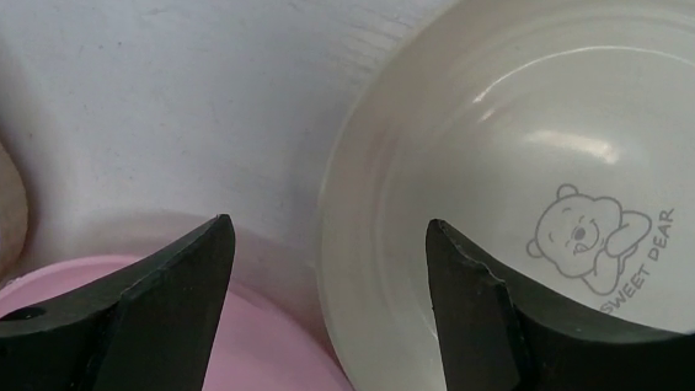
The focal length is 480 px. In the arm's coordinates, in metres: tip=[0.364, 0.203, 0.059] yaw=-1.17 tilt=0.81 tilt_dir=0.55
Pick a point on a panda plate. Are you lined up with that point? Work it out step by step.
Panda plate: pixel (560, 119)
Where the gripper would land if lowered vertically: (341, 217)
Error right in the image ≈ 0.078 m
Error up in the image ≈ 0.035 m
Image right, in the arm's axes = (cos(yaw), sin(yaw)) = (cos(-1.17), sin(-1.17)) = (0.390, -0.921)
Image up, in the arm's axes = (-sin(yaw), cos(yaw)) = (0.921, 0.390)
Move = error right × image right + error up × image up = 0.078 × (0.390, -0.921) + 0.035 × (0.921, 0.390) = (0.063, -0.058) m
Target = tip + move = (0.364, 0.203) + (0.063, -0.058) = (0.427, 0.145) m
Length of the move = √(0.063² + (-0.058)²) = 0.086 m
Lined up (within 0.02 m)? 0.086 ≥ 0.02, so no
